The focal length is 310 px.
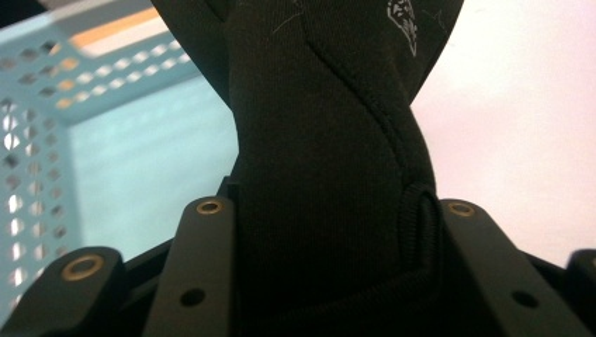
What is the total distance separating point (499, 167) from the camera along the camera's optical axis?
0.224m

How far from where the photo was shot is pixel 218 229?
72mm

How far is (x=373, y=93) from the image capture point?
0.079 meters

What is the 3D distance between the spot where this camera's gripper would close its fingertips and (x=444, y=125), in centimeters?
16.7

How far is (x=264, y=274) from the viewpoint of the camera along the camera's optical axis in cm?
7.2

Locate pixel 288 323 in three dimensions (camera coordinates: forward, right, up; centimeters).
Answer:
(6.8, -0.2, -3.5)

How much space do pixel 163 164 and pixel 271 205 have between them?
19.1 cm

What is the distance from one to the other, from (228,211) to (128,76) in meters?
0.220

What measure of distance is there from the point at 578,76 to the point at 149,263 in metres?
0.325

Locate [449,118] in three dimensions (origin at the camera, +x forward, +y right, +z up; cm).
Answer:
(23.9, 11.8, 3.9)

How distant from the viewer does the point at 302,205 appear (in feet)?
0.238

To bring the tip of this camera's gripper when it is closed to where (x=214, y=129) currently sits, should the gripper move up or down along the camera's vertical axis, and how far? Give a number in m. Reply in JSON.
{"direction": "up", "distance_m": 0.033}

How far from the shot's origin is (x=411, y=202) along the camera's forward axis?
0.075 m

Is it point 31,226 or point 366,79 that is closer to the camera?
point 366,79

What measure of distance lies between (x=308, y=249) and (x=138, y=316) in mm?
38

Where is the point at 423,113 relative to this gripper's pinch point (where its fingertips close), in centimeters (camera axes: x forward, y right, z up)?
(13.0, 9.0, 4.6)

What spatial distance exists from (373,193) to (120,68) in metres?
0.241

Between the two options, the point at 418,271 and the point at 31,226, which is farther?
the point at 31,226

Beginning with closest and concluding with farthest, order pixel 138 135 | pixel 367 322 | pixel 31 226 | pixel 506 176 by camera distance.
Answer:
1. pixel 367 322
2. pixel 31 226
3. pixel 506 176
4. pixel 138 135

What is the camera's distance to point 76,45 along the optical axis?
21.0 centimetres

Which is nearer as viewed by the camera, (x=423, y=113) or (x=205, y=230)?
(x=205, y=230)

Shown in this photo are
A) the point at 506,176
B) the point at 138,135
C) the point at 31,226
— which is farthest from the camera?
the point at 138,135

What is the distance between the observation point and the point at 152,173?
0.236 meters

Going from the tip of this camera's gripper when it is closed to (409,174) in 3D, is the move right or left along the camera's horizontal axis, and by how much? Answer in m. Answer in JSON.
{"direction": "right", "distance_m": 0.018}

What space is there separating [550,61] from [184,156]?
1.007 feet

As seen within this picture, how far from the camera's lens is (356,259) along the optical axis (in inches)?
2.75

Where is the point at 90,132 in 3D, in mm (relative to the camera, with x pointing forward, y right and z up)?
(253, -173, 30)
